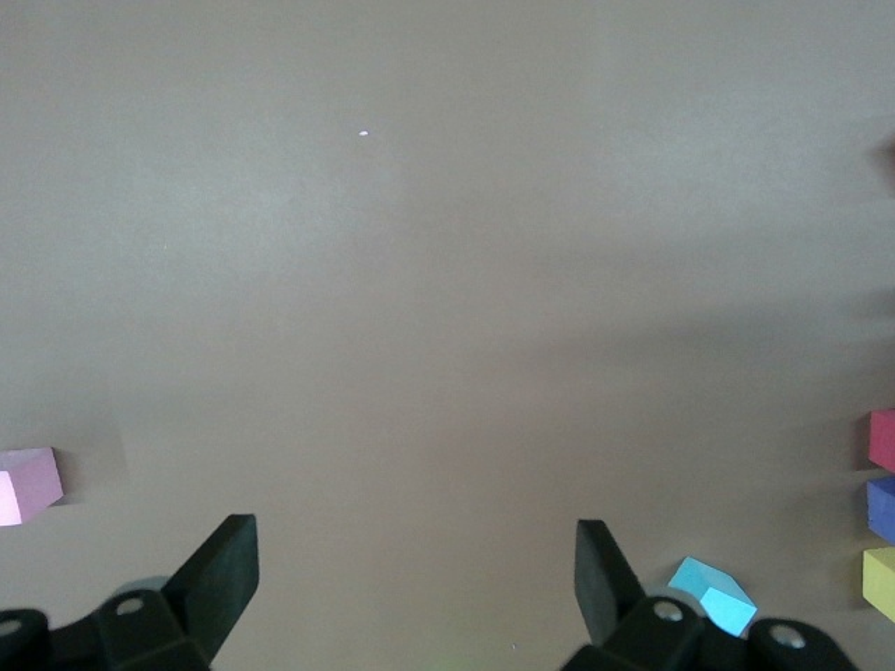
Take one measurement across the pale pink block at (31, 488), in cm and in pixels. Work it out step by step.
Physical size ~ 7.2 cm
Edge pixels: (31, 449), (31, 517)
Size in the image = 517 - 449 = 68 px
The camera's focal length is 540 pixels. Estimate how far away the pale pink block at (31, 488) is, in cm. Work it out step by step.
Distance from the camera = focal length * physical size / size in the image = 540 * 7.2 / 68 = 57.2 cm
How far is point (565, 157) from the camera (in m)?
0.54
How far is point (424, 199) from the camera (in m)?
0.55
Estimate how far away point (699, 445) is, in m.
0.61
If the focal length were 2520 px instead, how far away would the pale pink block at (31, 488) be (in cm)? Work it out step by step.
Distance from the camera = focal length * physical size / size in the image = 2520 * 7.2 / 68 = 266.8 cm
